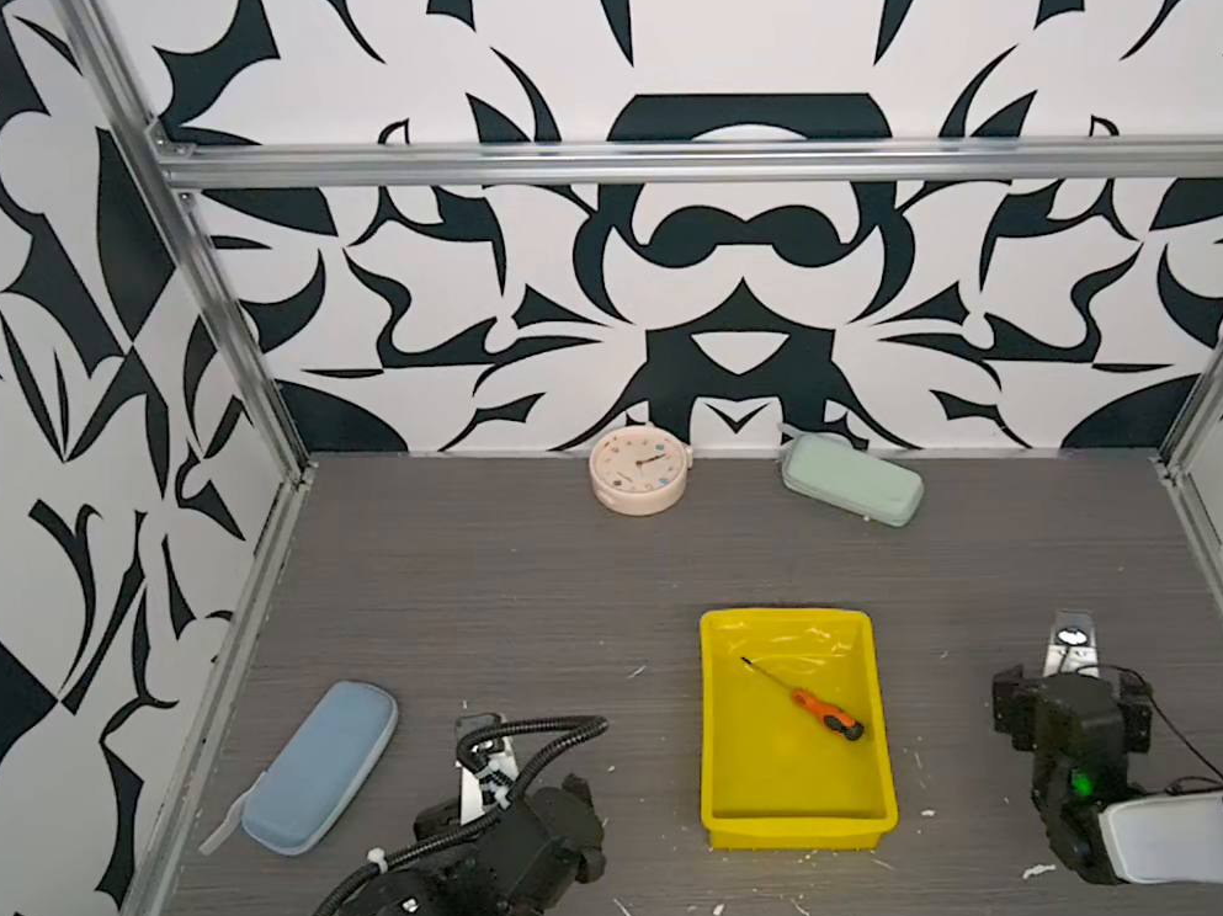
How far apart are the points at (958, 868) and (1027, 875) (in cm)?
6.4
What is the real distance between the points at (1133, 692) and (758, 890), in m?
0.393
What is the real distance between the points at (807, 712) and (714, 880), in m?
0.199
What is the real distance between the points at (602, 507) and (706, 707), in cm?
35.6
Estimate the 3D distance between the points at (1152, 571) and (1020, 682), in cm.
36.1
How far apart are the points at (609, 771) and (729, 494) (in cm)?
40.8
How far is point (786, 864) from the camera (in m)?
0.890
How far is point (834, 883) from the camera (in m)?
0.879
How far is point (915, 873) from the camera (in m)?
0.887
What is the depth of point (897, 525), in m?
1.157
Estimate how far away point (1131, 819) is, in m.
0.666
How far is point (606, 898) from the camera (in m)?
0.871
